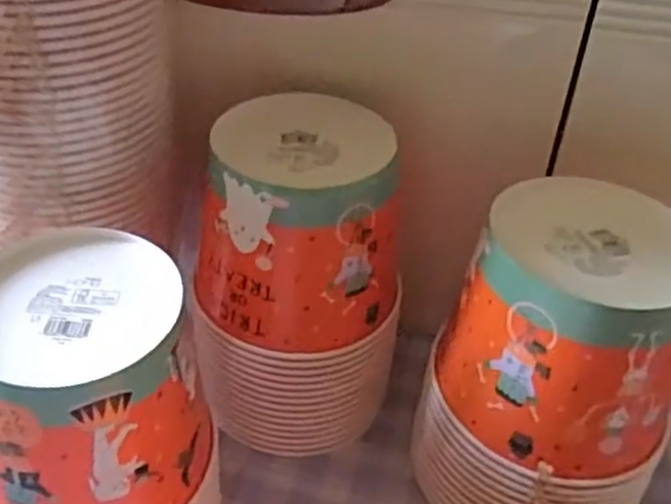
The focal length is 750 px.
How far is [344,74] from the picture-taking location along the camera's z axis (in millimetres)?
713

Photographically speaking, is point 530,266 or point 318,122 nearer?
point 530,266

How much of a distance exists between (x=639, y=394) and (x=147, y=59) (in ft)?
1.209

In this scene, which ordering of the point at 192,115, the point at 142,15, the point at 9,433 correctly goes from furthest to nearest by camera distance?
1. the point at 192,115
2. the point at 142,15
3. the point at 9,433

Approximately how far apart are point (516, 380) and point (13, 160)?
347mm

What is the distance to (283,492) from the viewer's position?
584 mm

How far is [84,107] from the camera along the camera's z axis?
45.9 centimetres

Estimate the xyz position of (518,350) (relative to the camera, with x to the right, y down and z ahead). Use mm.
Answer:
(109, 58, 470)

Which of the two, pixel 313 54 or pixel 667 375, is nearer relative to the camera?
pixel 667 375

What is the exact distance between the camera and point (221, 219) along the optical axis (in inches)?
20.30

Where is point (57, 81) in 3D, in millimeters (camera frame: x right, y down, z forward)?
(-171, -105, 443)

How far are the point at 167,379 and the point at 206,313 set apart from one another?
157mm

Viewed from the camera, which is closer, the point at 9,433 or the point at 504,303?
the point at 9,433

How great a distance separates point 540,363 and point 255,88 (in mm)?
358

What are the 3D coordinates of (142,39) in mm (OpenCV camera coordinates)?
(-125, -138, 471)

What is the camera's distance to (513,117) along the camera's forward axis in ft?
2.356

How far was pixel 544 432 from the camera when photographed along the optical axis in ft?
1.592

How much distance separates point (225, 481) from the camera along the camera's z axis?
0.577 m

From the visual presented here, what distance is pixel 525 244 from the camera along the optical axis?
488mm

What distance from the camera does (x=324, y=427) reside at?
61.2cm

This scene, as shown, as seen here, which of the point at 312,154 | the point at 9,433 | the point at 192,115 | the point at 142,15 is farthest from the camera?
the point at 192,115

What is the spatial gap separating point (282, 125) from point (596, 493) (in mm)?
326

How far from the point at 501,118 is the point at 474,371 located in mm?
300
